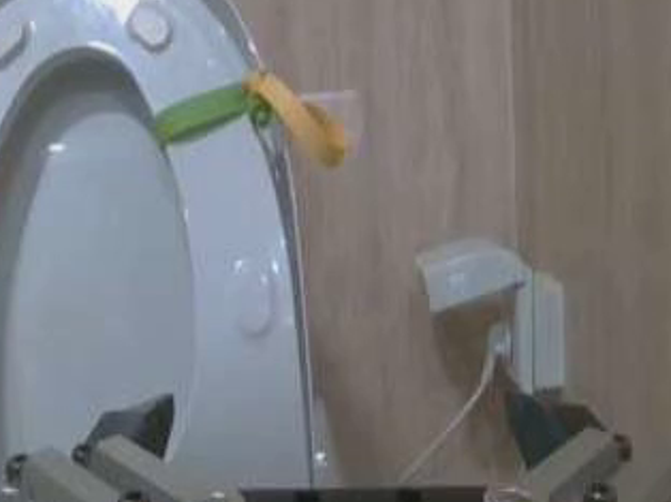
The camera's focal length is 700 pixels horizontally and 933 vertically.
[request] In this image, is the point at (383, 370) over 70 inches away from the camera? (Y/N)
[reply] N.
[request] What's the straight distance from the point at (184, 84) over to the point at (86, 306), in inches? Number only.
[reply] 6.9
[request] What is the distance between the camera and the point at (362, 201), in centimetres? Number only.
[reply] 92.9
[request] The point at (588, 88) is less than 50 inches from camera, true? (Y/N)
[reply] Y.
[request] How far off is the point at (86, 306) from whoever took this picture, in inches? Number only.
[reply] 24.4
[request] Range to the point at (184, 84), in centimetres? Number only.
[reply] 59.1
